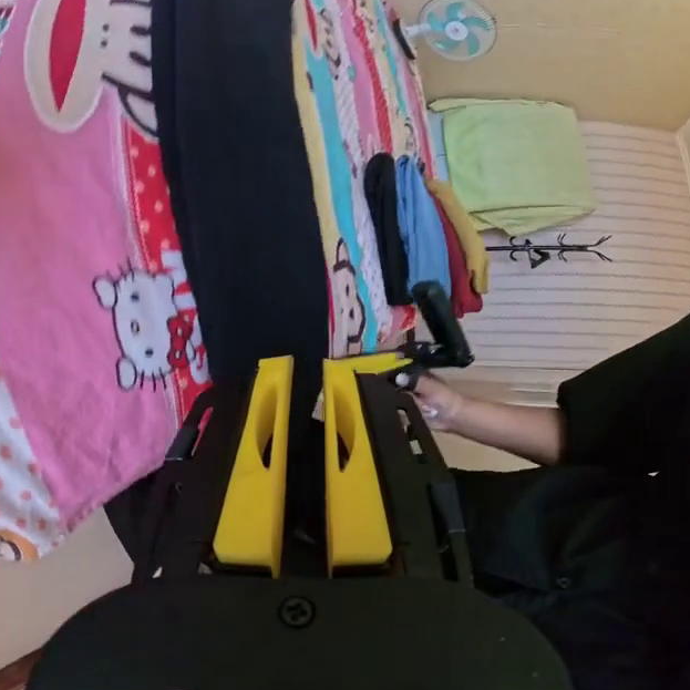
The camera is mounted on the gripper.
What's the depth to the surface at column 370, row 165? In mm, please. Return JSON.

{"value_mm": 558}

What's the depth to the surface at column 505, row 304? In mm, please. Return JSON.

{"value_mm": 2443}

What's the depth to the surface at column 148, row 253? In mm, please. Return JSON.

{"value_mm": 178}

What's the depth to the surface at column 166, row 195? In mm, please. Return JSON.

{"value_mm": 189}

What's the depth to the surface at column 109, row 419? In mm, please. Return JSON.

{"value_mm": 152}

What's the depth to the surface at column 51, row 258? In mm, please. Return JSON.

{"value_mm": 120}

